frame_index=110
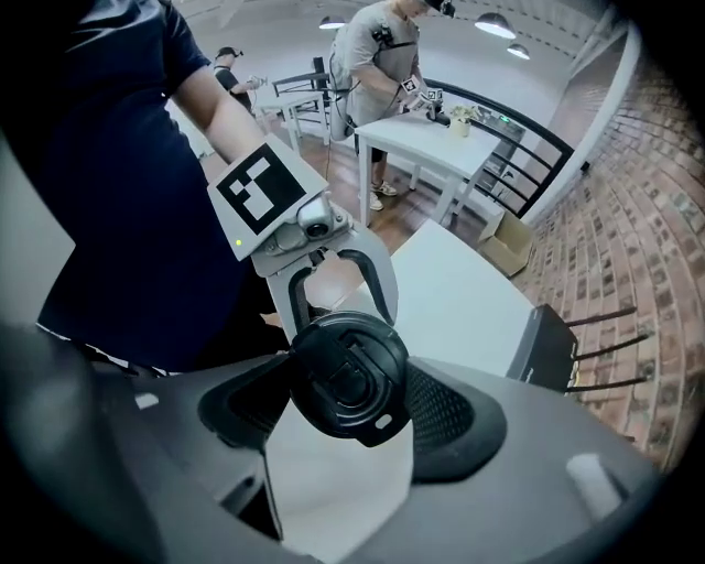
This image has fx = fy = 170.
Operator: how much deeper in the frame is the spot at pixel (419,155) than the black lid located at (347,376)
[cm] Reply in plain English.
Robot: The offset in depth of the spot at pixel (419,155) relative to the black lid located at (347,376) is 47.6 centimetres.
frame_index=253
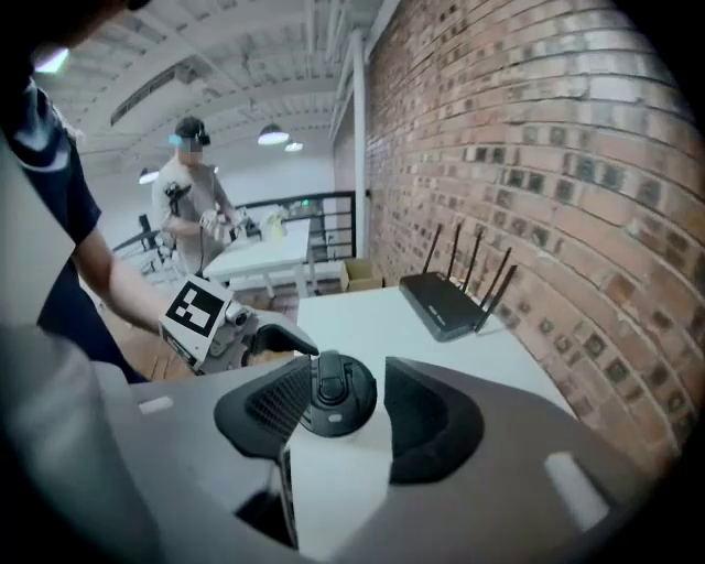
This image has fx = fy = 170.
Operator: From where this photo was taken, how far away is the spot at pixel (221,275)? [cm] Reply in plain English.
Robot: Relative to the camera, the spot at pixel (221,275) sits at a depth of 76.6 centimetres.
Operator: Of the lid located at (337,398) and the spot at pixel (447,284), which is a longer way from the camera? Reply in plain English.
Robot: Of the two, the lid located at (337,398) and the spot at pixel (447,284), the farther is the spot at pixel (447,284).
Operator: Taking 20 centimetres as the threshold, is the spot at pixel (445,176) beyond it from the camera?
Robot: yes
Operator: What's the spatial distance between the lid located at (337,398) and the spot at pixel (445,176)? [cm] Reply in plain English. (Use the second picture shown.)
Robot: The straight-line distance between the lid located at (337,398) and the spot at pixel (445,176) is 78.0 centimetres.
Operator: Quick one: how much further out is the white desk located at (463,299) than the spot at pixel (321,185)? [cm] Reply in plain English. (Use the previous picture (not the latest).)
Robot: Along the optical axis, the white desk located at (463,299) is offset behind the spot at pixel (321,185) by 19.0 centimetres.
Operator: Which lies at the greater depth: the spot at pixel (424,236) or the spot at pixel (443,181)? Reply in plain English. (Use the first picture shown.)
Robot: As for the spot at pixel (424,236) and the spot at pixel (443,181), the farther away is the spot at pixel (443,181).
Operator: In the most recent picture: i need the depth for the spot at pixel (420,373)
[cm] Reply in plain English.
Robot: The spot at pixel (420,373) is at a depth of 6.9 centimetres.
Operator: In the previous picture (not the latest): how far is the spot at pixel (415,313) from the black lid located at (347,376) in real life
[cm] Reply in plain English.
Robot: Between the black lid located at (347,376) and the spot at pixel (415,313), the distance is 24.4 centimetres.
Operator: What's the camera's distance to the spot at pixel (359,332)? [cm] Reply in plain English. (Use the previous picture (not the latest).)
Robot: Along the camera's viewing axis, the spot at pixel (359,332) is 10.3 centimetres out.
